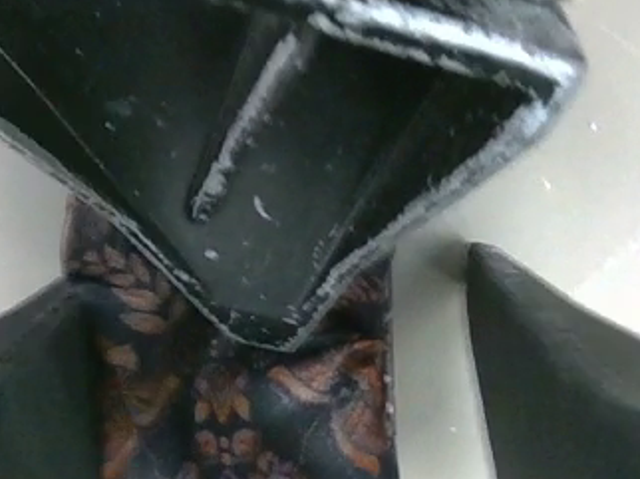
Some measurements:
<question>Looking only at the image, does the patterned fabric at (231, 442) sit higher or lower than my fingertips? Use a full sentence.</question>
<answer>In the image, the patterned fabric at (231, 442) appears lower than the fingertips.</answer>
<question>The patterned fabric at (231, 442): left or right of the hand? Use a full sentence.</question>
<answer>The lateral correction needed for the patterned fabric is to the left.</answer>
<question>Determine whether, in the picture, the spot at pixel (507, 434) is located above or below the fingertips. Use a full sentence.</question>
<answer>The spot at pixel (507, 434) appears below the fingertips in the picture.</answer>
